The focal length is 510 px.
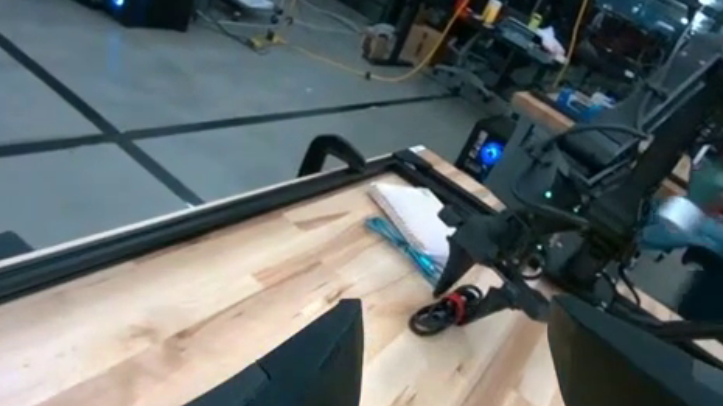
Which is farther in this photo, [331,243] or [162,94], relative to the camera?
[162,94]

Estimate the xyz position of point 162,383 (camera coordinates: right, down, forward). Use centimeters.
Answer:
(-15.5, 14.2, 40.1)

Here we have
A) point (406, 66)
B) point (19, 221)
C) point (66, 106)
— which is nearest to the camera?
point (19, 221)

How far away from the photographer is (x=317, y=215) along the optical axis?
0.692 metres

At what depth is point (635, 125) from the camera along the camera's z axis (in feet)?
1.772

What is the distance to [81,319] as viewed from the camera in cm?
42.5

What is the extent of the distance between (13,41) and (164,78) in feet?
2.143

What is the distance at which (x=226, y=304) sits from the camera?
49.7cm

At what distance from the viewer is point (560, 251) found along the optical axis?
0.818 m

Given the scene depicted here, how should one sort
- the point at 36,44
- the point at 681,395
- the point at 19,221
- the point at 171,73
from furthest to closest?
1. the point at 171,73
2. the point at 36,44
3. the point at 19,221
4. the point at 681,395

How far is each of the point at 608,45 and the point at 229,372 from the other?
463.4 cm

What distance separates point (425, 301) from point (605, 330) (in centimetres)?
55.0

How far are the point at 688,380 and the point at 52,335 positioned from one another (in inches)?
17.72

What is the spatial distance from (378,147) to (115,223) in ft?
5.884

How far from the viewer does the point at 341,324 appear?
3.51 inches

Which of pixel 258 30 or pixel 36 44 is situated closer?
pixel 36 44

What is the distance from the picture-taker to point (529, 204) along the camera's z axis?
0.494 meters

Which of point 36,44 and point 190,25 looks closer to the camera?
point 36,44

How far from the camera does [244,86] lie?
3225 millimetres

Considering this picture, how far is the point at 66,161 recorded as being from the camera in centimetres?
195.6

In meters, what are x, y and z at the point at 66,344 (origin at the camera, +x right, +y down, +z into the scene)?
(-0.226, 0.110, 0.402)

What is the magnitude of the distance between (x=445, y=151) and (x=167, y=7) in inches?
80.44

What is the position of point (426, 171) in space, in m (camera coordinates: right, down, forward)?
(0.124, -0.057, 0.934)
